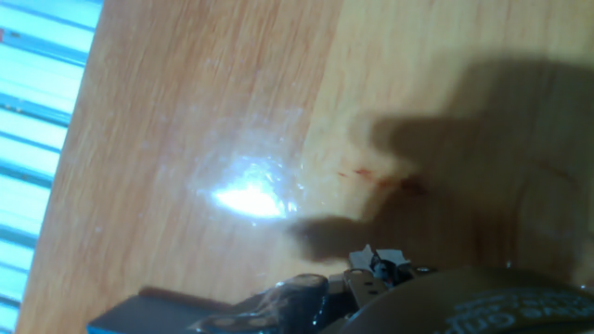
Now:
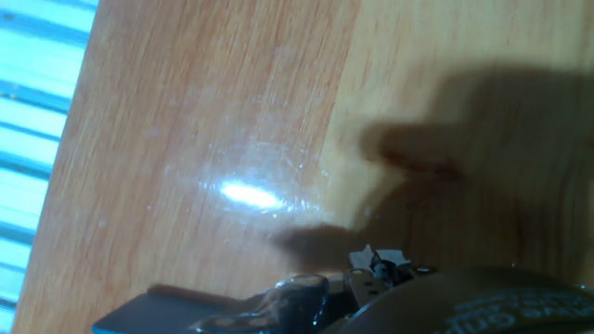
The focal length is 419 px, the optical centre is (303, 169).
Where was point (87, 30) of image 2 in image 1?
[86, 49]
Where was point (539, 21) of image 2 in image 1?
[500, 49]
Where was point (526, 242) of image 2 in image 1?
[483, 252]
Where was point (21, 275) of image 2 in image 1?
[24, 275]
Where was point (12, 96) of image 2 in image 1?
[18, 110]
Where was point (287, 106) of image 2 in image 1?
[267, 124]
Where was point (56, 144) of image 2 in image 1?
[56, 155]
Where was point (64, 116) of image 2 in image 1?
[64, 129]
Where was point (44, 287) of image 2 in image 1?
[44, 285]
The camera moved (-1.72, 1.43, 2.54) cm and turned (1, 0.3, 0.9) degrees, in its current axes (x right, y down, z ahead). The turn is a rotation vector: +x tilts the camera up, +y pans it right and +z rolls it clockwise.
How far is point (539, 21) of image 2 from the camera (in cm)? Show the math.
In image 1: (500, 49)
Lens distortion: small
With the camera's turn undone = (500, 49) rotated by (-1, -0.3, -0.9) degrees = (495, 54)
Parallax in x = 495 - 539 = -44 px
Pixels from centre = 495 - 303 = 192 px
Depth = (focal length · move right - pixels from centre · move ahead) / parallax = (419 · (-1.72) - 192 · 2.54) / (-44) = (-720.68 - 487.68) / (-44) = -1208.36 / (-44) = 27.5 cm
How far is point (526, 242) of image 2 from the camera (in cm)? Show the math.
In image 1: (483, 252)
Lens distortion: small
With the camera's turn undone = (483, 252) rotated by (-1, -0.3, -0.9) degrees = (482, 257)
Parallax in x = 482 - 526 = -44 px
Pixels from centre = 482 - 303 = 179 px
Depth = (focal length · move right - pixels from centre · move ahead) / parallax = (419 · (-1.72) - 179 · 2.54) / (-44) = (-720.68 - 454.66) / (-44) = -1175.34 / (-44) = 26.7 cm
